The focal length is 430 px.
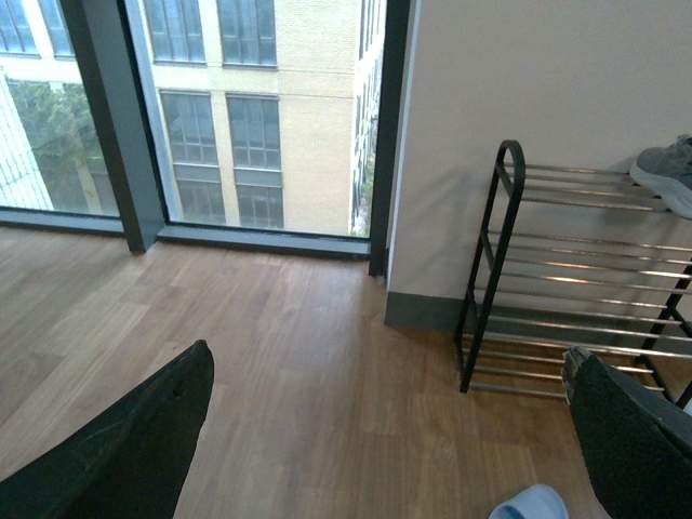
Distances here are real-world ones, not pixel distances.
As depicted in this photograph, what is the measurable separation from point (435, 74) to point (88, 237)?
1310 millimetres

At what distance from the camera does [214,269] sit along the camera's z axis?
132.5 cm

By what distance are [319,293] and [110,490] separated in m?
1.159

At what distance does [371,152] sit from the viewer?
50.35 inches

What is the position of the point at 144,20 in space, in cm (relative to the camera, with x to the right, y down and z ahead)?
(-58.1, -70.6, 123.5)

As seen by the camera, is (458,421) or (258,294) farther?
(258,294)

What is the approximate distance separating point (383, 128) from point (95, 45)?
784 millimetres

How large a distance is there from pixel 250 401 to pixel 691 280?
3.040 feet

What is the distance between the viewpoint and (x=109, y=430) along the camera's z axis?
0.070 m

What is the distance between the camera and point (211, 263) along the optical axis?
1.361 meters

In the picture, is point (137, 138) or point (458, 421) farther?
point (137, 138)

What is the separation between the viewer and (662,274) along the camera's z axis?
862 mm

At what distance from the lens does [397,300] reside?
104.7 cm

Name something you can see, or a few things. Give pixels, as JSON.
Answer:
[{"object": "rack", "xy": [489, 261]}]

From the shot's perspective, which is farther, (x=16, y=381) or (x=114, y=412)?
(x=16, y=381)

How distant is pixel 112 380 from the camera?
0.952m

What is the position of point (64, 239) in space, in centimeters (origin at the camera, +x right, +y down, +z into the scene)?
(-97.4, -8.7, 148.2)

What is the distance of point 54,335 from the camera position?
107.3 cm
